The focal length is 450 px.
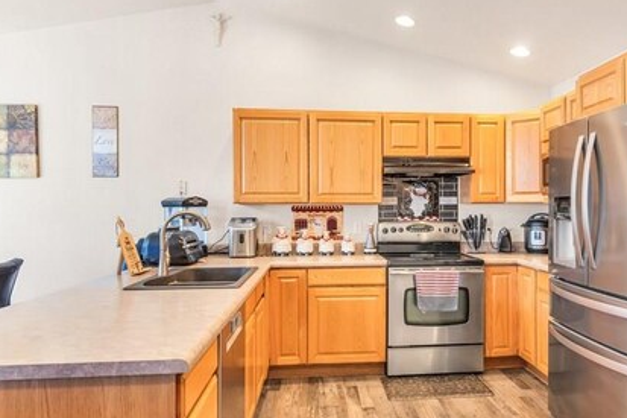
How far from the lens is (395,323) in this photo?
325 centimetres

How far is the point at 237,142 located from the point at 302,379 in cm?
188

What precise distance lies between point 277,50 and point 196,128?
37.7 inches

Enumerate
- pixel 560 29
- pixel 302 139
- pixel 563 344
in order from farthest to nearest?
pixel 302 139, pixel 560 29, pixel 563 344

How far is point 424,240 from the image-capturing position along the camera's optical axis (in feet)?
12.2

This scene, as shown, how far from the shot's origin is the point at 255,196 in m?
3.65

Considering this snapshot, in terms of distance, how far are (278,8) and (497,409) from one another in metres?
3.41

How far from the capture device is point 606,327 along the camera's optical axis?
74.4 inches

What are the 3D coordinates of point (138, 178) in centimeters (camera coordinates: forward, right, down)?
(400, -142, -25)

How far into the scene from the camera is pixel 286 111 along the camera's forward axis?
3.63 meters

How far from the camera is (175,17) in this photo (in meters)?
3.99

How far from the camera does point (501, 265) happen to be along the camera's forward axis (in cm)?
326

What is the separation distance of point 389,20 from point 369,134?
0.88 meters

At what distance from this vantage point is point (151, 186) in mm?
3993

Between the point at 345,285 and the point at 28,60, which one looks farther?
the point at 28,60

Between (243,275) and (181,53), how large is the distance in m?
2.28

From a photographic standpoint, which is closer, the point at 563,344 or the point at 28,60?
the point at 563,344

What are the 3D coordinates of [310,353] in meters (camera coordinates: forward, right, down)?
(3.31, 0.00, 1.06)

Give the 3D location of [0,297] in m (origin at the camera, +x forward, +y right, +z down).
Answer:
(2.67, -1.65, 0.47)

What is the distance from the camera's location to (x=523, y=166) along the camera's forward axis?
3455 mm

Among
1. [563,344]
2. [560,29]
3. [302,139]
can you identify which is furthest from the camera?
[302,139]

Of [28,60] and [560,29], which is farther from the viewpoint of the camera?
[28,60]

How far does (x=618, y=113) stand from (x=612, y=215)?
0.45m
